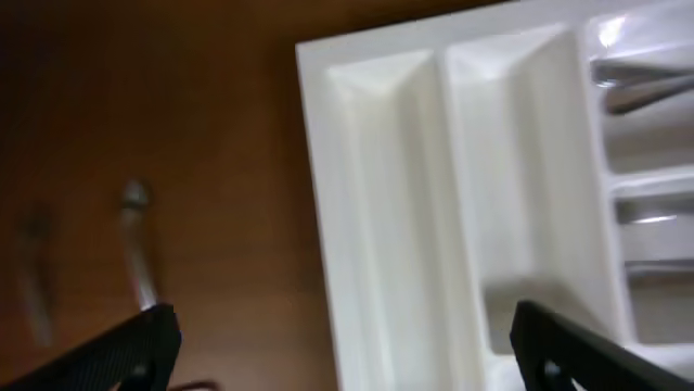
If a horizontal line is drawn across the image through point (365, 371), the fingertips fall above it.
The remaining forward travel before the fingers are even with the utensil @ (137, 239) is 19.0 centimeters.
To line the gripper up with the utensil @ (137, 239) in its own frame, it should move 18.7 centimeters to the left and 9.8 centimeters down.
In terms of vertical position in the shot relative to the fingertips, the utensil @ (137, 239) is further up.
